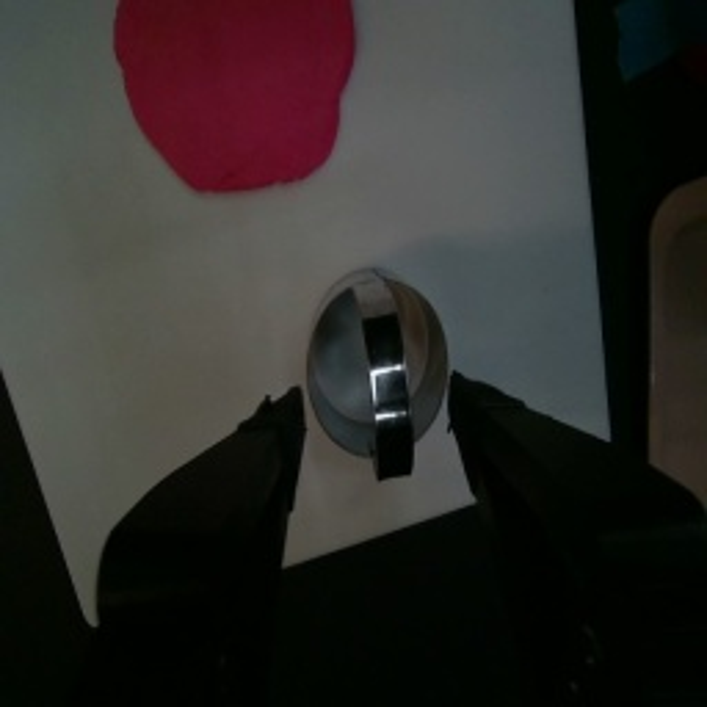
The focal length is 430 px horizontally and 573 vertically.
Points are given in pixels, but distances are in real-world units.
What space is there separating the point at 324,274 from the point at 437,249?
0.168 feet

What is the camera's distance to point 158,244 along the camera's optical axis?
18.3 centimetres

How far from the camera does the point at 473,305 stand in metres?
0.199

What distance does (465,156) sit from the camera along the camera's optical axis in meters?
0.188

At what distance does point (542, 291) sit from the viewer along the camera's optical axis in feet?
0.660

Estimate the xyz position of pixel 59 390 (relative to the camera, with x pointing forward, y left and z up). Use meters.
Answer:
(0.188, 0.129, -0.012)

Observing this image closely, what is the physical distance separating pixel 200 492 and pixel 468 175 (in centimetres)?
15.4

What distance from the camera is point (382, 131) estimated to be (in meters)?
0.183

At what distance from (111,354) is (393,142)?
0.141 m

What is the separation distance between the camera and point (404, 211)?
18.9 centimetres

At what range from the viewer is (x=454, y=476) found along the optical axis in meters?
0.216

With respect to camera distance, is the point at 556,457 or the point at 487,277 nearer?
the point at 556,457

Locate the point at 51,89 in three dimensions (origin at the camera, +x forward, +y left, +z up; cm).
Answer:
(16.9, 11.9, 7.8)

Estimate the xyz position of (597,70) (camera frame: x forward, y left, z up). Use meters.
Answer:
(0.186, -0.107, 0.092)

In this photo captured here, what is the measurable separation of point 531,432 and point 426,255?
105 mm

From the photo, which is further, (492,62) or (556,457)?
(492,62)

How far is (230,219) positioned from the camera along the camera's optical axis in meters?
0.184

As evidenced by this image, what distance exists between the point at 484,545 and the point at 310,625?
0.095 metres

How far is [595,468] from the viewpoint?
0.084 m

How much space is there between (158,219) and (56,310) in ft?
0.174

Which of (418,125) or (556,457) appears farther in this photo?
(418,125)
